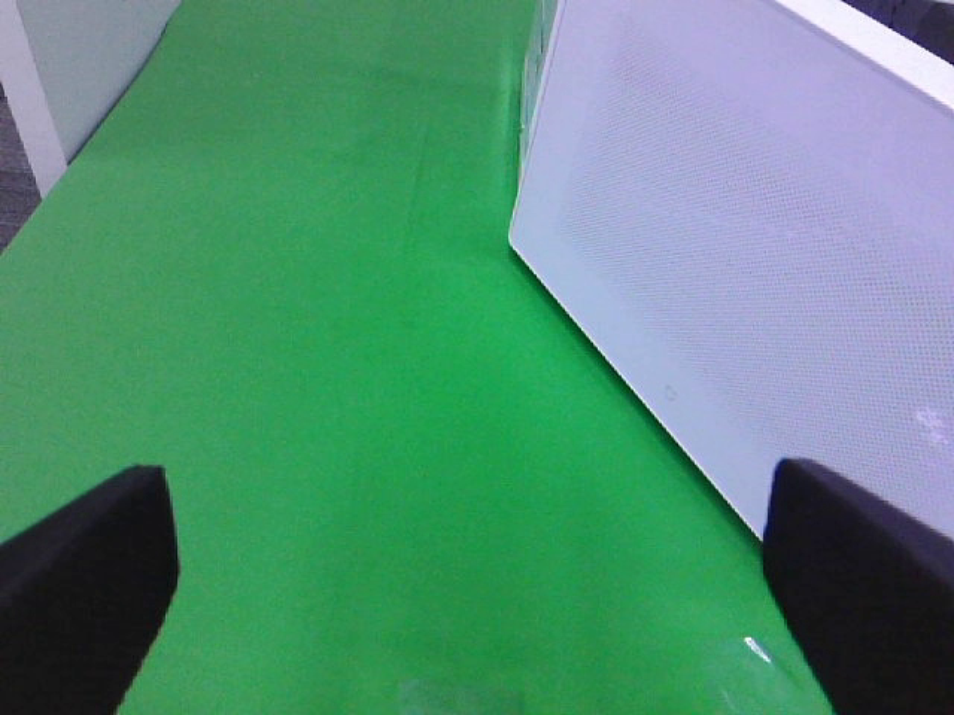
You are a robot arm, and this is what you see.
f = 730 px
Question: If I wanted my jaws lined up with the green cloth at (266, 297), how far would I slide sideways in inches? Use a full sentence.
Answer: Lining my fingers up with the green cloth takes a sideways move of 5.2 in left.

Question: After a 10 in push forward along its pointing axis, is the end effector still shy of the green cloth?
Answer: Yes.

